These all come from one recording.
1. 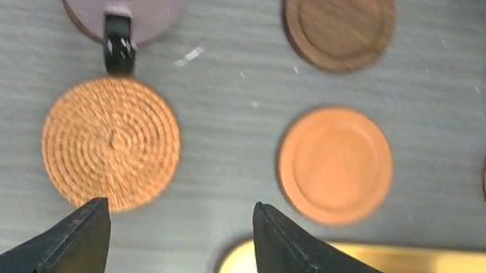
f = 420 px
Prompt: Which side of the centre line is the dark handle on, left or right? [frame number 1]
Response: left

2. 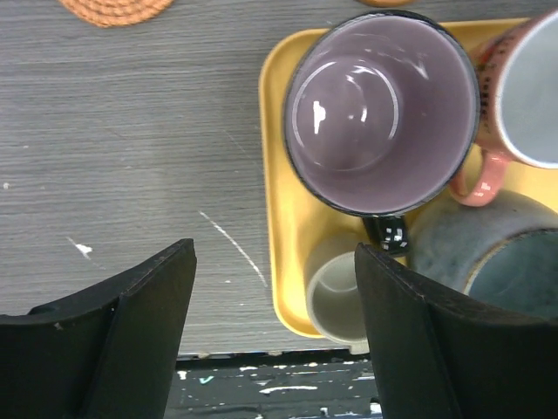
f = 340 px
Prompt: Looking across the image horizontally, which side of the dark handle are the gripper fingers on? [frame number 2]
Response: left

